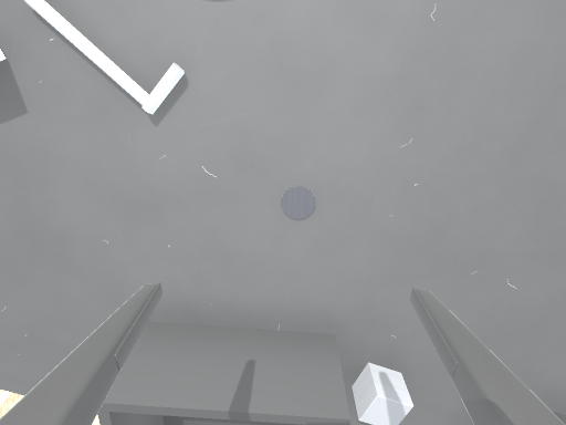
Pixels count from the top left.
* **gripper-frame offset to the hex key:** left by 10.7 centimetres, up by 7.7 centimetres, forward by 11.2 centimetres
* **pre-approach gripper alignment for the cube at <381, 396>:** right by 7.7 centimetres, down by 16.5 centimetres
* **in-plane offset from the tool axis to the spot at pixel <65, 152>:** left by 15.1 centimetres, up by 2.2 centimetres
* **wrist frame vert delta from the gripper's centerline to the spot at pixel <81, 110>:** up by 5.0 centimetres
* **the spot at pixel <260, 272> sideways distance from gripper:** left by 2.1 centimetres
